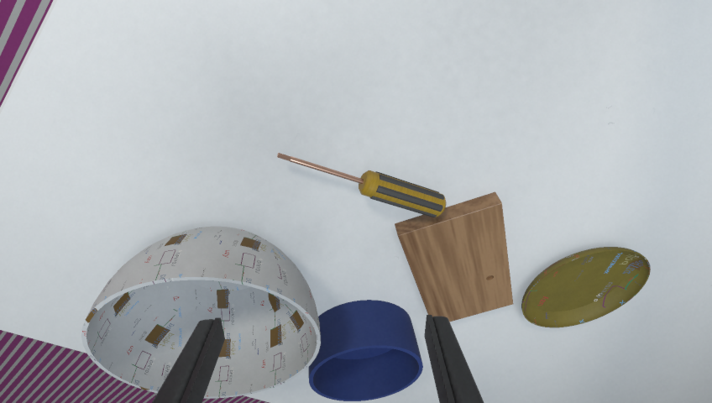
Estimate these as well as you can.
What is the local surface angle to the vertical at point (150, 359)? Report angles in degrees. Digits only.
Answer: 9
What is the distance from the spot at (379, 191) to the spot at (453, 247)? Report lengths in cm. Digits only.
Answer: 11
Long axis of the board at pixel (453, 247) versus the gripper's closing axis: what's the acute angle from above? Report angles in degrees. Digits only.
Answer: 71
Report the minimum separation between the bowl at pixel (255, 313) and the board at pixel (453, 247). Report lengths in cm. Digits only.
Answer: 9
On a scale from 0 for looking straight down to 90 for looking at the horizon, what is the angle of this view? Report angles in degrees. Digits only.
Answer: 41
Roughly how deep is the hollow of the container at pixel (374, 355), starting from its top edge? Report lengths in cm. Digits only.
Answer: 5
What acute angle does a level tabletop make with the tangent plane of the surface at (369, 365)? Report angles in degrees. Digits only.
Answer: 89
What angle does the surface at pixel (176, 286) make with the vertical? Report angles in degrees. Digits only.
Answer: 45
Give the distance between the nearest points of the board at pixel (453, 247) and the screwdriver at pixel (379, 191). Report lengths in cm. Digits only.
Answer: 1
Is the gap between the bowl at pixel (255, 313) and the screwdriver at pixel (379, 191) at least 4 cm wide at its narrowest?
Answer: Yes.
